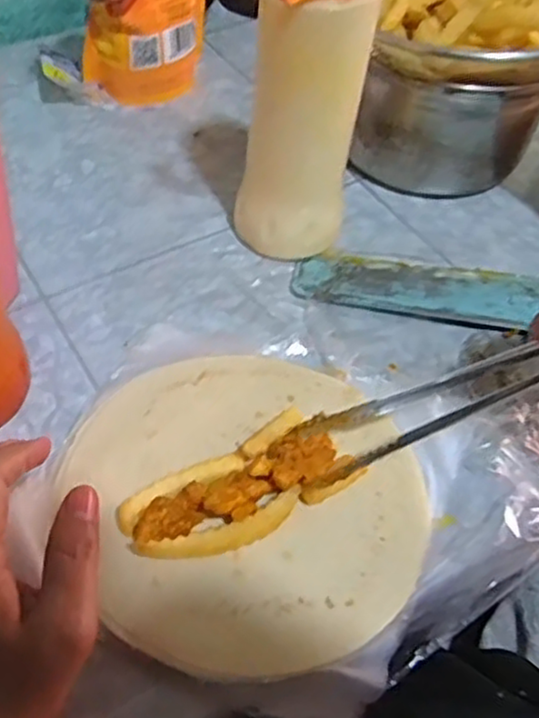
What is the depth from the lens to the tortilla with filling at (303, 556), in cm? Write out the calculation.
Edges: (55, 504), (429, 504)
Actual span parallel to the image plane: about 19.3 cm
Span in the image = 429 - 55 = 374 px
Focal length: about 710 px
Depth = focal length * actual span / span in the image = 710 * 19.3 / 374 = 36.6 cm
